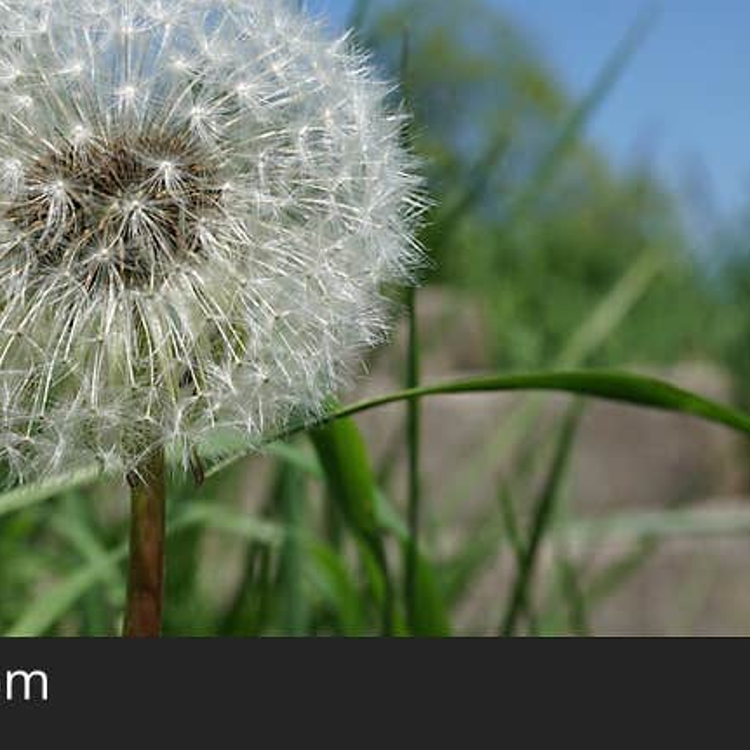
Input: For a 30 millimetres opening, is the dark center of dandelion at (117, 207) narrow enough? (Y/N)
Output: Y.
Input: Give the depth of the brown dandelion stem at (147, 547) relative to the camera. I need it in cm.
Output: About 12.5 centimetres from the camera.
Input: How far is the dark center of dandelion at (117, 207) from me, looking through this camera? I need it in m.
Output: That's 0.136 metres.
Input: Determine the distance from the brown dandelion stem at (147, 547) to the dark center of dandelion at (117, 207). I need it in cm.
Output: Estimated: 2.7 centimetres.
